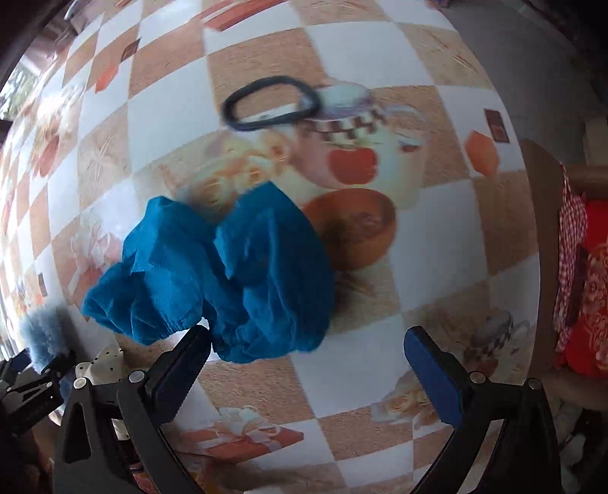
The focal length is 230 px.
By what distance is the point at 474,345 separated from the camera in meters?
0.132

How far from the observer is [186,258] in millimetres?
96

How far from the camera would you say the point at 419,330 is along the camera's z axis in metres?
0.111

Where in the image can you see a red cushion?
(588, 289)

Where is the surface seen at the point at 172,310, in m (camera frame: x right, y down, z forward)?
(-0.067, 0.025, 0.102)

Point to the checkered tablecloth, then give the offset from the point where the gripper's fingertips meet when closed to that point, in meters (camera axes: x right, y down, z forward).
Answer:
(171, 106), offset (-0.092, -0.139, -0.016)

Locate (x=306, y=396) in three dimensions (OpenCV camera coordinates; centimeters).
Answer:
(0.0, 9.1, 13.7)

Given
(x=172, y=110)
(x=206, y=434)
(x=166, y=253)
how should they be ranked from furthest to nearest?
(x=206, y=434)
(x=172, y=110)
(x=166, y=253)

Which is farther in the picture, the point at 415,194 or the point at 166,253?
the point at 415,194

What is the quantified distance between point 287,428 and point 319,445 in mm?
33

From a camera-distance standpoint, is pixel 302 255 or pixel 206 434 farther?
pixel 206 434

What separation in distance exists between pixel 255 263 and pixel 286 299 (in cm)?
2.0

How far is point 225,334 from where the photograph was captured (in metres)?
0.104

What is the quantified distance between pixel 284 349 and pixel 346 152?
0.108m

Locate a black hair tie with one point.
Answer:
[270,103]

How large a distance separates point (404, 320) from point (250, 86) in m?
0.172

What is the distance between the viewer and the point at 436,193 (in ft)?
0.391

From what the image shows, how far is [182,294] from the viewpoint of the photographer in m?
0.100

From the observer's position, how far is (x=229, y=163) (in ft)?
0.392

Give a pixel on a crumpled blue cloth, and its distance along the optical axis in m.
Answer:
(217, 277), 0.099 m

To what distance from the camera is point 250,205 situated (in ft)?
0.332
